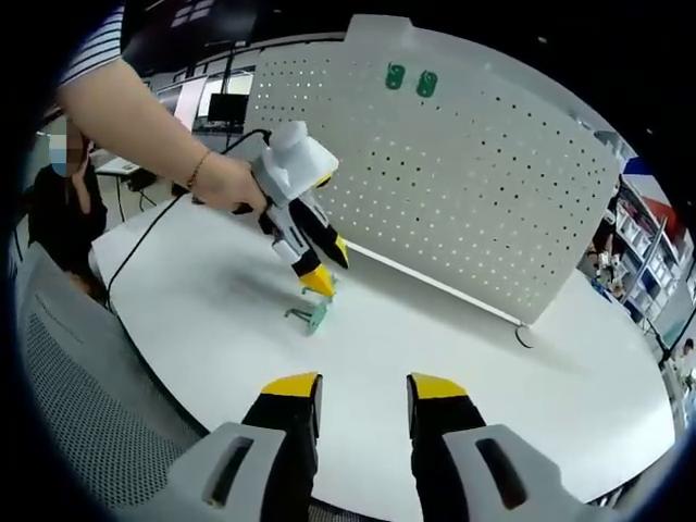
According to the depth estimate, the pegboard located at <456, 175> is 11.7 inches from the camera.
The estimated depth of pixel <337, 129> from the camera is 13.1 inches.
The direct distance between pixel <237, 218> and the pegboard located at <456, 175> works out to 16.5 inches.
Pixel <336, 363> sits 9.1 inches from the camera.
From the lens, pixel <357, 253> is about 16.4 inches away.
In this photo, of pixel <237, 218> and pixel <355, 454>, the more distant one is pixel <237, 218>.
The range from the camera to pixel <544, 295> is 12.2 inches.
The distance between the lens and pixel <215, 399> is 6.2 inches.
